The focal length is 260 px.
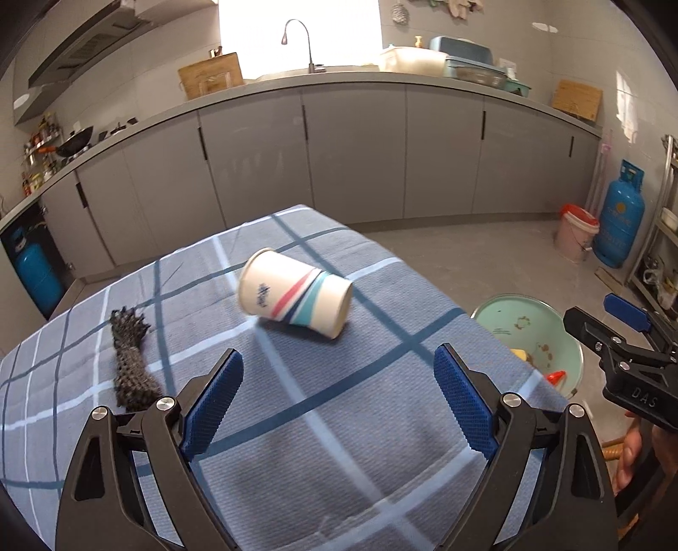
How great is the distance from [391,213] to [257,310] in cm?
110.6

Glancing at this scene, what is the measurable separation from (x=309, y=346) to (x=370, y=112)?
1006 mm

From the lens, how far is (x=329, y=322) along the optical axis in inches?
8.02

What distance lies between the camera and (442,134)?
0.972 meters

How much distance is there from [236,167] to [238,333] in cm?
95.6

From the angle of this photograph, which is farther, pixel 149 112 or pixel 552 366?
pixel 149 112

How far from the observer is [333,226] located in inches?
15.24

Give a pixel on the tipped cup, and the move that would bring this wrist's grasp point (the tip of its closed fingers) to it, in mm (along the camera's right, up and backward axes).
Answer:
(295,292), offset (-32, 24, -76)

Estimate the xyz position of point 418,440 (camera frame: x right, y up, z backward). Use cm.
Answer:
(5.8, -11.4, -15.2)

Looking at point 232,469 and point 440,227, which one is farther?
point 440,227

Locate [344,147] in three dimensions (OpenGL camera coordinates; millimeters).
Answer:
(36, 539, -988)

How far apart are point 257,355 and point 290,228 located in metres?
0.220

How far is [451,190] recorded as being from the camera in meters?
1.161

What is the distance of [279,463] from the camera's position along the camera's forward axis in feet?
0.481

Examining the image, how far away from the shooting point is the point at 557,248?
3.604ft

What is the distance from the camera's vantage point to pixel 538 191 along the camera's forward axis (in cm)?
118.7

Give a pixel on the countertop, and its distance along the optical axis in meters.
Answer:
(381, 78), 0.797 meters

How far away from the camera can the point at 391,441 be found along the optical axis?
0.155 meters

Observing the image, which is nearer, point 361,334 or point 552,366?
point 361,334
